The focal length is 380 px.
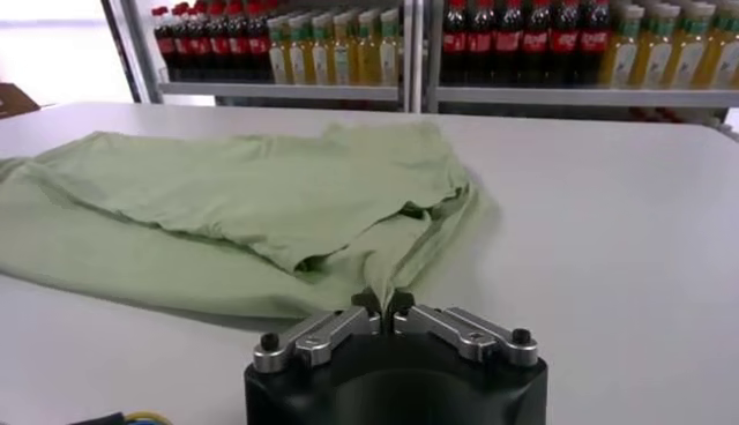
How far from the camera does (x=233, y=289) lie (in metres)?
0.286

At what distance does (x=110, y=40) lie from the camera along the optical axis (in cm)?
210.9

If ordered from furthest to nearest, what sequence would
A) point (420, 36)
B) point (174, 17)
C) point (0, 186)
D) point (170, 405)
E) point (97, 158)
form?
point (174, 17), point (420, 36), point (97, 158), point (0, 186), point (170, 405)

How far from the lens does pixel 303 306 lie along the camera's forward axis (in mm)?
262

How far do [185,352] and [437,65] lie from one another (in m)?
1.037

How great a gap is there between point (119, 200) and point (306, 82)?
3.038ft

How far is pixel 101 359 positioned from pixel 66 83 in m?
2.830

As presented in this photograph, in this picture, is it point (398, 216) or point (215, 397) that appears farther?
point (398, 216)

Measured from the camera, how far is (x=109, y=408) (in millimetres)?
212

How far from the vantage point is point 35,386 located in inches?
8.86

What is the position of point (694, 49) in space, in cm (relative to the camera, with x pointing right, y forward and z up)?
(78.5, 93.0, 41.0)

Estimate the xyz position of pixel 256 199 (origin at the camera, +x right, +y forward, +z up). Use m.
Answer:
(-0.121, 0.397, 0.018)

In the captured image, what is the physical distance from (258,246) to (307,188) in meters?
0.112

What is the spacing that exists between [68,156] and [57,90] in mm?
2503

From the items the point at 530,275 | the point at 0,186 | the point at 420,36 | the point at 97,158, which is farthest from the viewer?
the point at 420,36

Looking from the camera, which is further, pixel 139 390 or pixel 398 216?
pixel 398 216

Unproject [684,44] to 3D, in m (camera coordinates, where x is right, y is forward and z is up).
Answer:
(0.760, 0.930, 0.422)

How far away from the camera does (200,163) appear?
487mm

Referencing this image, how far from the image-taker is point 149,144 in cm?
55.3

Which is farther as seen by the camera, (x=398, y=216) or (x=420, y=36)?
(x=420, y=36)

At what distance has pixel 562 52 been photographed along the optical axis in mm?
1008

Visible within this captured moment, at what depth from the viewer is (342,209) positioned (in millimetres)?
372

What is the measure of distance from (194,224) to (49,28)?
2692 millimetres
